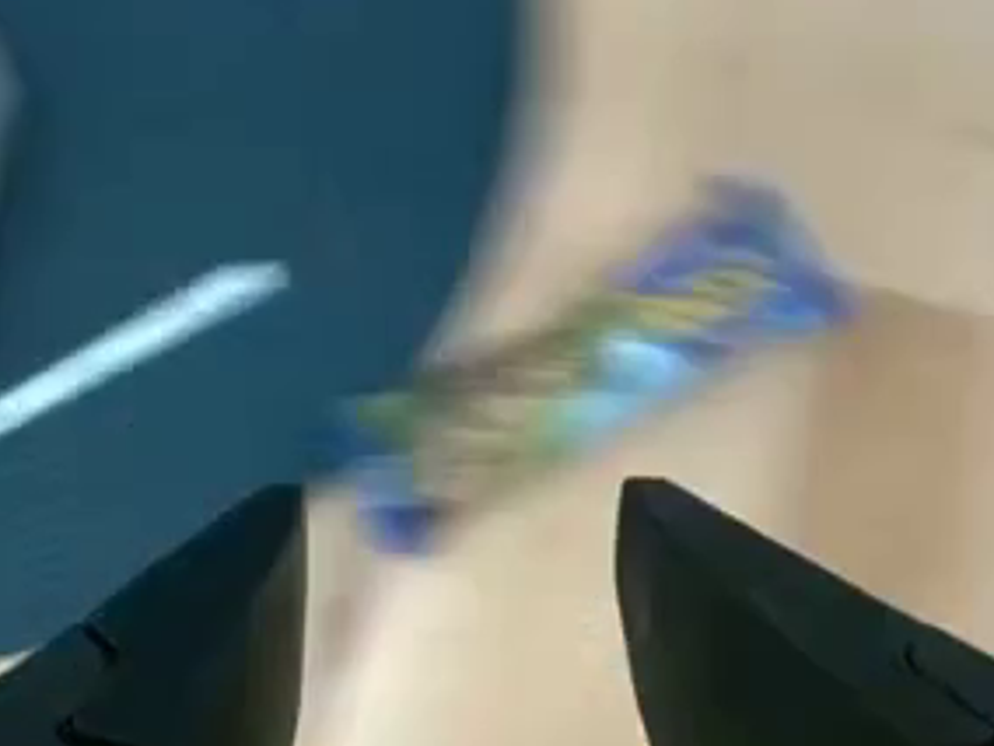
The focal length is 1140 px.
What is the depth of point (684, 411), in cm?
29.3
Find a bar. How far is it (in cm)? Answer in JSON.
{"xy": [603, 358], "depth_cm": 30.1}
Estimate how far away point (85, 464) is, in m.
0.317
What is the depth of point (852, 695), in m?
0.065
